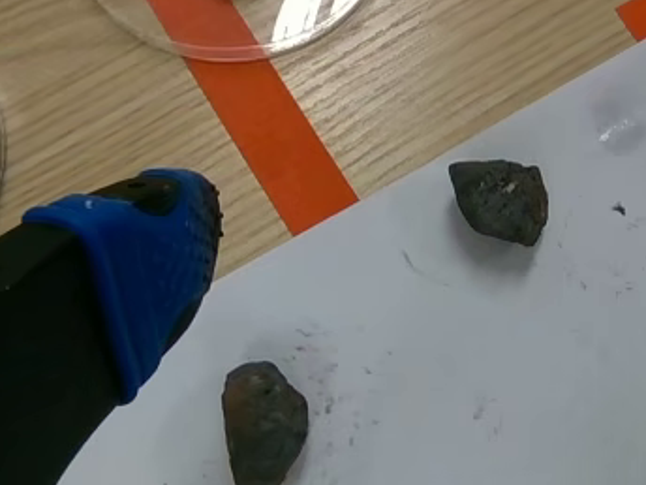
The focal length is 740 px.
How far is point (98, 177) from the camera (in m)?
0.191
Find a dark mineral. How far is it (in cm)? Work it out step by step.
Position in the image: (263, 406)
Endpoints: (226, 427), (307, 427)
Span in pixels = 307 - 226 = 81 px
Actual span ~ 1.8 cm
Distance = focal length * actual span / span in pixels = 740 * 1.8 / 81 = 16.4 cm
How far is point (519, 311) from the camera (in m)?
0.194
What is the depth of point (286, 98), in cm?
20.2
